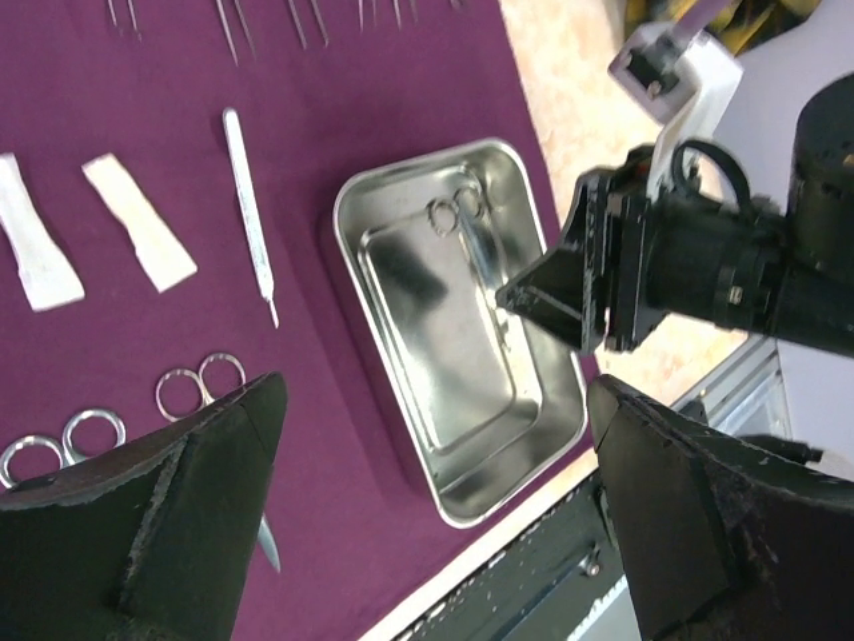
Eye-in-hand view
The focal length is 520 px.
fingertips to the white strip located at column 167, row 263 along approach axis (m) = 0.122
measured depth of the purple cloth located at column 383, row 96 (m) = 0.358
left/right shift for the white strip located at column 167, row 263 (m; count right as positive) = -0.147
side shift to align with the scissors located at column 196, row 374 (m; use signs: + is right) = -0.135
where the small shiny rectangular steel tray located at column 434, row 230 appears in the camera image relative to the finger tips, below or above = above
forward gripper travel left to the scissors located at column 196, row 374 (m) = 0.082
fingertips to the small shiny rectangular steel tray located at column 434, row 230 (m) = 0.251
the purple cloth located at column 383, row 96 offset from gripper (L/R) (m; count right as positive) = -0.038
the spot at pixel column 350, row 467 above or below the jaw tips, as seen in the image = below
